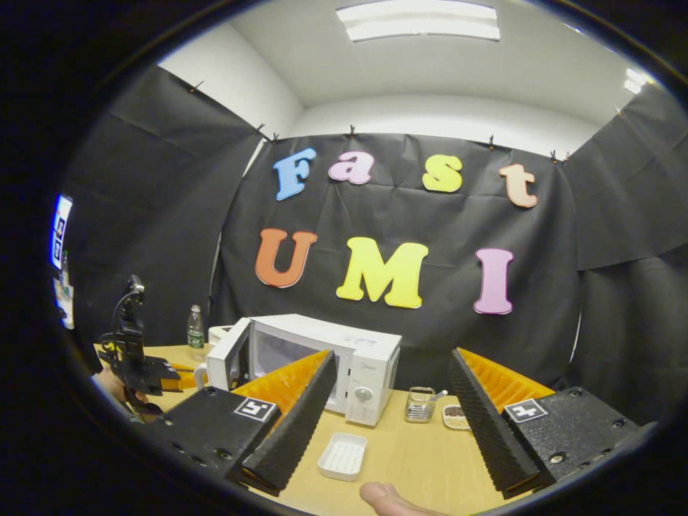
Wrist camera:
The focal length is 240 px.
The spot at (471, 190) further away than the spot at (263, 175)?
no
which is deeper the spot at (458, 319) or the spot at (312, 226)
the spot at (312, 226)
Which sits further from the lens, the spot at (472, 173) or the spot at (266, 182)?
the spot at (266, 182)
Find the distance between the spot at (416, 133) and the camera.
1.150 meters
